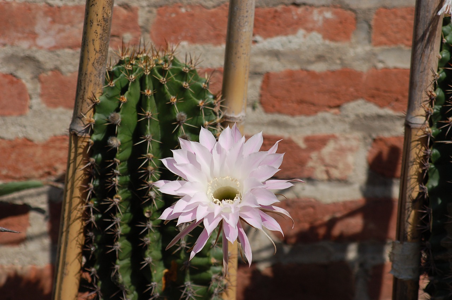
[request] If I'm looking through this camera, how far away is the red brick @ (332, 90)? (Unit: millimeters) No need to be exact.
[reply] 781 mm
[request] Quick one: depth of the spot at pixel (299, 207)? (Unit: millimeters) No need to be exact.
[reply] 789 mm
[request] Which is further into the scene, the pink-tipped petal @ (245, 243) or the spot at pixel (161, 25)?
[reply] the spot at pixel (161, 25)
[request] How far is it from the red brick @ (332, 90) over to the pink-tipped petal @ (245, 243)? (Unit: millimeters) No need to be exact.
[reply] 356 mm
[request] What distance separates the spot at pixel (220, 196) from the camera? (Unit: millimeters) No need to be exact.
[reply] 518 mm
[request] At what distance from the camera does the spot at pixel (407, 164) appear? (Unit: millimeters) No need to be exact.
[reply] 627 mm
